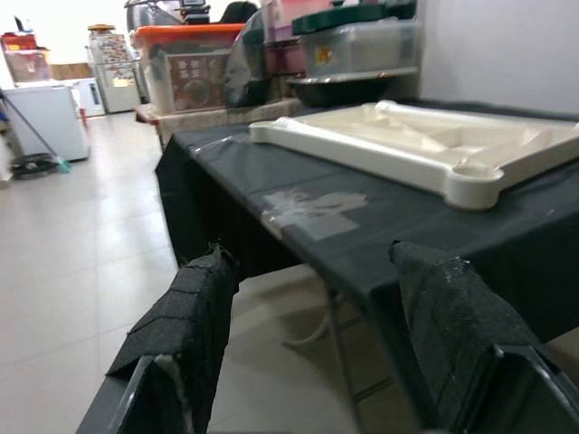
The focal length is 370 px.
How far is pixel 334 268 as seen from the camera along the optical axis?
331 millimetres

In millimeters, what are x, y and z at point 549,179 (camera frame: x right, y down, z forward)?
(335, -51, 478)

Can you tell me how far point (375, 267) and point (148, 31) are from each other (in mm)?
1226

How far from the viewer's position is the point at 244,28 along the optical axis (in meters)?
1.306

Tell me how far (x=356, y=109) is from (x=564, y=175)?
1.615 ft

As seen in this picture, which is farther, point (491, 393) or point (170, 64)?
point (170, 64)

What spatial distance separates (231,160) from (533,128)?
518 mm

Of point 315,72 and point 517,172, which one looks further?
point 315,72

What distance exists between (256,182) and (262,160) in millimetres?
117

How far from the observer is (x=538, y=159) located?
473 millimetres

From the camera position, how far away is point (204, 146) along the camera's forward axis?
790 mm

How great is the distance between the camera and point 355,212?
1.432 ft

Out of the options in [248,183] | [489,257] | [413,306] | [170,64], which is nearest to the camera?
[413,306]

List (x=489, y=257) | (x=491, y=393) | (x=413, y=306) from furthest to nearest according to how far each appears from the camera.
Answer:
(x=489, y=257) → (x=413, y=306) → (x=491, y=393)

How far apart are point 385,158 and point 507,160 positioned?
150mm

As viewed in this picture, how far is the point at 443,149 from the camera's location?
52.2 cm

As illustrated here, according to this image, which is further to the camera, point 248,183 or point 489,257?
point 248,183

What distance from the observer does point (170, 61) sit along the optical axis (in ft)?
4.096

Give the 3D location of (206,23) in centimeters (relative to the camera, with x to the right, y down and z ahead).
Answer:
(-30.6, -70.2, 131.6)

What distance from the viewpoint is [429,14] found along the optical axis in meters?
1.137

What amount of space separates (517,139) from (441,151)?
16.0 cm

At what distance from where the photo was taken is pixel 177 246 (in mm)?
1099

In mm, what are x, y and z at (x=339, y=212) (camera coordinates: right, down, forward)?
(57, -8, 443)
